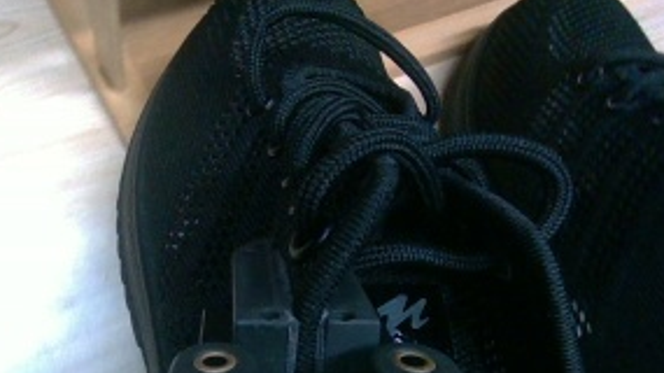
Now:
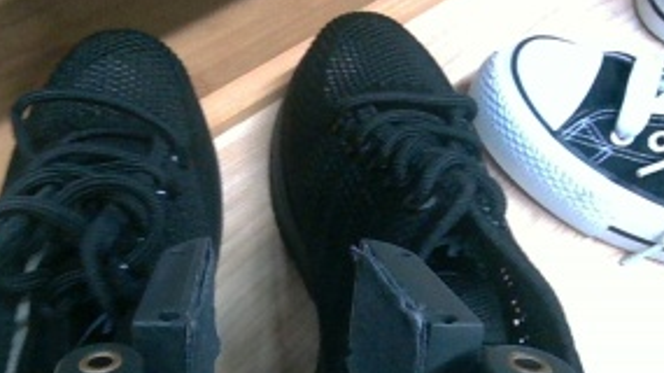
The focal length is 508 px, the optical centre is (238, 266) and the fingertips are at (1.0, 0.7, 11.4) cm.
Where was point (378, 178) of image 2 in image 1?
out of view
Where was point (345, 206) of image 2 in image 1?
[604, 160]
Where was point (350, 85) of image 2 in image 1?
[585, 44]
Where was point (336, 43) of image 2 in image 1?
[559, 1]
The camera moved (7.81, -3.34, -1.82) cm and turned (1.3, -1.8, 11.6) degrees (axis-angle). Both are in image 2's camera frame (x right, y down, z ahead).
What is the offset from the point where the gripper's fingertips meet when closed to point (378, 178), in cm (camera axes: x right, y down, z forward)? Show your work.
Same point in image 1: out of view, so can't triangulate
Depth by eye ≈ 16.6 cm
Right of the camera = (x − centre x) × depth ÷ focal length = (378 − 238) × 16.6 ÷ 508 = 4.6 cm
Down from the camera = (y − centre y) × depth ÷ focal length = (178 − 266) × 16.6 ÷ 508 = -2.9 cm
From the fingertips = (right, down, depth) − fingertips = (4.6, -2.9, 16.6) − (1.0, 0.7, 11.4) = (3.6, -3.6, 5.2) cm
Between the fingers? no
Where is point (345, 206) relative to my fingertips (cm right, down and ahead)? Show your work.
Same point in image 1: (604, 160)
Lens distortion: small
With the camera's turn undone = (604, 160) rotated by (-1.3, 1.8, -11.6) degrees = (598, 96)
Parallax in x = 598 − 345 = 253 px
Pixels from centre = 598 − 238 = 360 px
Depth = (focal length × move right − pixels from centre × move ahead) ÷ parallax = (508 × 7.81 − 360 × (-1.82)) ÷ 253 = (3967.48 − (-655.2)) ÷ 253 = 4622.68 ÷ 253 = 18.3 cm
Right of the camera = (x − centre x) × depth ÷ focal length = (345 − 238) × 18.3 ÷ 508 = 3.9 cm
Down from the camera = (y − centre y) × depth ÷ focal length = (206 − 266) × 18.3 ÷ 508 = -2.2 cm
From the fingertips = (right, down, depth) − fingertips = (3.9, -2.2, 18.3) − (1.0, 0.7, 11.4) = (2.9, -2.9, 6.9) cm
Between the fingers? no
